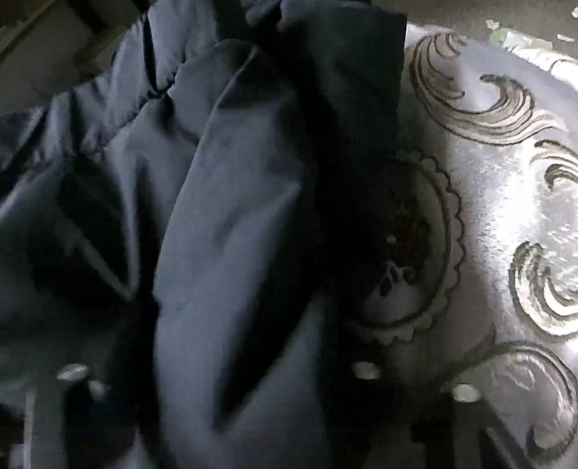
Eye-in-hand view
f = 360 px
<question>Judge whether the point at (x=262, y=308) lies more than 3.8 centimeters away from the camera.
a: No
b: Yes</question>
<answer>b</answer>
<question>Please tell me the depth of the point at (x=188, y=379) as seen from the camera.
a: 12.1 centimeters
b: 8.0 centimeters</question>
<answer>b</answer>
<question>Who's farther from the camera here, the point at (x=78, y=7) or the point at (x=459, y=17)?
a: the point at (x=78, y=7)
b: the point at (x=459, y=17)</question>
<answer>a</answer>
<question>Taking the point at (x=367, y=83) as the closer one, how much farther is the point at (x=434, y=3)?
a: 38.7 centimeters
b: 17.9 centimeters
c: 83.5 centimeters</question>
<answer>c</answer>
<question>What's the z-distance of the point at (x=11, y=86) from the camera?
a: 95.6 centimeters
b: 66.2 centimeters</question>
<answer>a</answer>
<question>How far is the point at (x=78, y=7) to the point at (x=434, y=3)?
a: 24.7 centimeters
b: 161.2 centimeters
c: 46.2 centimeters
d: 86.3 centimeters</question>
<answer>b</answer>
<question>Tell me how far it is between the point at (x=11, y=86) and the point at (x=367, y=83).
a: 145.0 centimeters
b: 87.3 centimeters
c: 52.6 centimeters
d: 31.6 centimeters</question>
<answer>a</answer>
